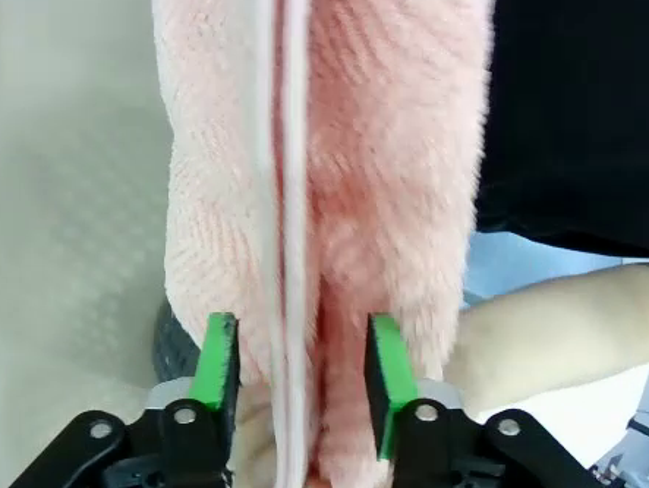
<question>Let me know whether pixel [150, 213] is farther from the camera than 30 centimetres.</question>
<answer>Yes</answer>
